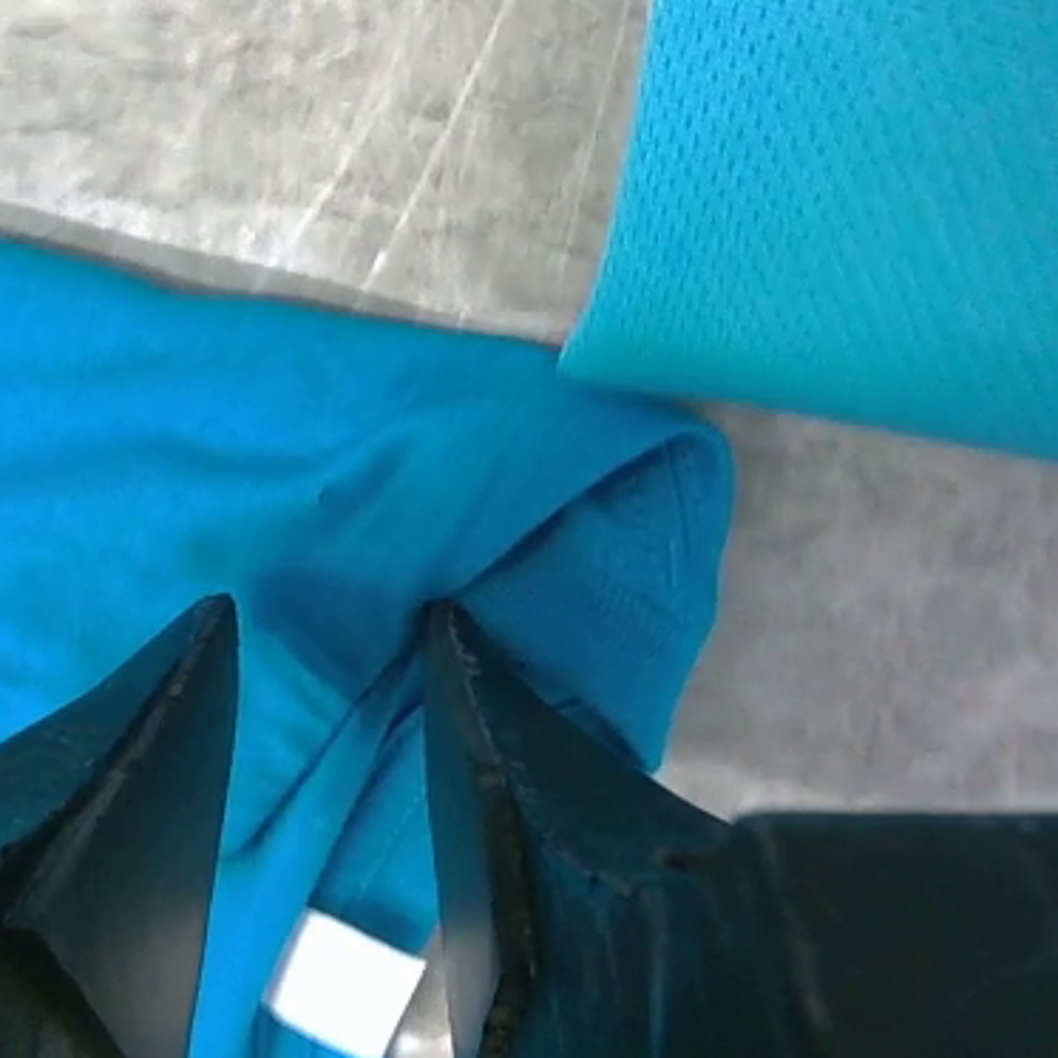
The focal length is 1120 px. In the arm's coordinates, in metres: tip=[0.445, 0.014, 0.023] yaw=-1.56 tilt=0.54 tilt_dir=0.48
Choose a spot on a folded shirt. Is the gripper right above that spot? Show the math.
Folded shirt: at (968, 97)
Spot straight below the gripper: (339, 605)
Offset right in the picture ≈ 0.062 m
Offset up in the picture ≈ 0.069 m
Picture right, in the arm's axes = (cos(yaw), sin(yaw)) = (cos(-1.56), sin(-1.56)) = (0.011, -1.000)
Picture up, in the arm's axes = (-sin(yaw), cos(yaw)) = (1.000, 0.011)
Move = offset right × picture right + offset up × picture up = 0.062 × (0.011, -1.000) + 0.069 × (1.000, 0.011) = (0.070, -0.061) m
New position = tip + move = (0.445, 0.014) + (0.070, -0.061) = (0.515, -0.047) m
Distance to move = √(0.070² + (-0.061)²) = 0.093 m
Lined up (within 0.02 m)? 0.093 ≥ 0.02, so no
